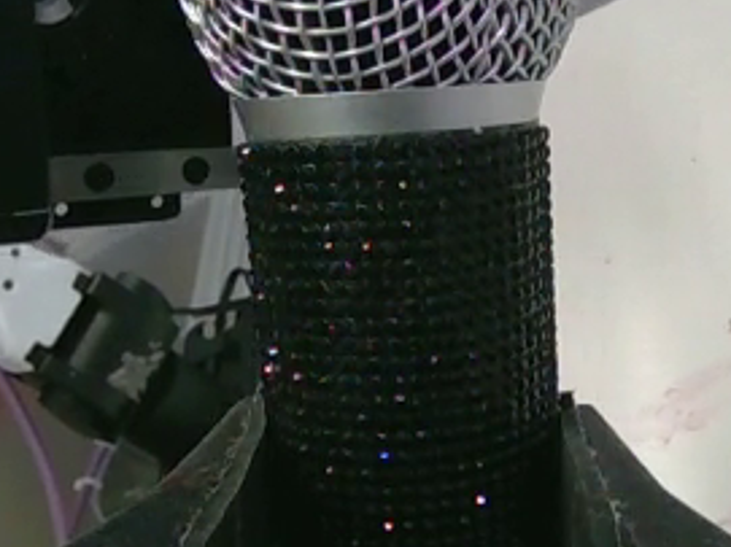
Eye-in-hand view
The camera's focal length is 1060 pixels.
The depth of the spot at pixel x=25, y=106 is 20.3 centimeters.
Going straight from the spot at pixel x=25, y=106 to the spot at pixel x=500, y=87 covers 11.8 centimeters.
In camera coordinates, the spot at pixel x=500, y=87 has a depth of 11.5 centimeters.
Depth-wise, of the spot at pixel x=619, y=157 and the spot at pixel x=55, y=499, the nearer is the spot at pixel x=619, y=157.
The scene depth at the spot at pixel x=39, y=319 is 60.0 centimeters.
